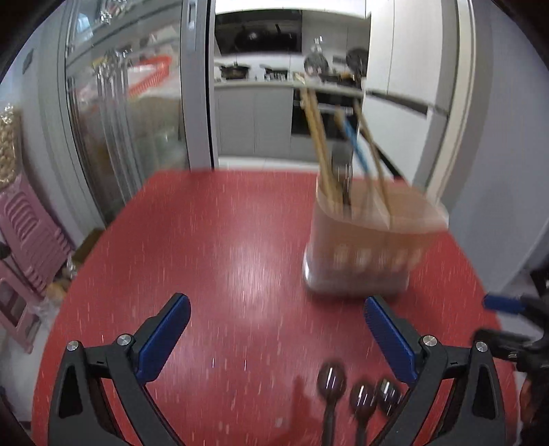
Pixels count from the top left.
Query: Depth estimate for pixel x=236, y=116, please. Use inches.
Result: 68.1 inches
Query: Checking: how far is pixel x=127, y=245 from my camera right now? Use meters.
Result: 0.305 meters
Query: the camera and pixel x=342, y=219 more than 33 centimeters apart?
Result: no
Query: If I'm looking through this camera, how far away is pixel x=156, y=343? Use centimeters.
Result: 6.8 centimeters
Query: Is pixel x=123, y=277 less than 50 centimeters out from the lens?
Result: yes
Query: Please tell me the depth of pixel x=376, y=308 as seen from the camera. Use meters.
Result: 0.092 meters
